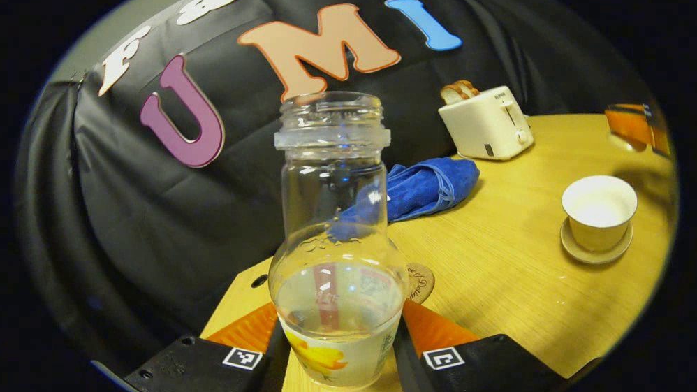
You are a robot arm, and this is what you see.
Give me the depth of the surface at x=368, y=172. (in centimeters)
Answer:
The depth is 8.1cm.
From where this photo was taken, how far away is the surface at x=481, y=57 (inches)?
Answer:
Depth: 19.3in.
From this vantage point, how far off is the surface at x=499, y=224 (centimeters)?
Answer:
The surface at x=499, y=224 sits about 23.7cm away.
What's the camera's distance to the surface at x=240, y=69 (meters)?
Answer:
Around 0.436m.
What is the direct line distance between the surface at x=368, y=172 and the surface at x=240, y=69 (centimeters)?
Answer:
That's roughly 57.8cm.
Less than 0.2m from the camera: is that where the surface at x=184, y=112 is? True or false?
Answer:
false
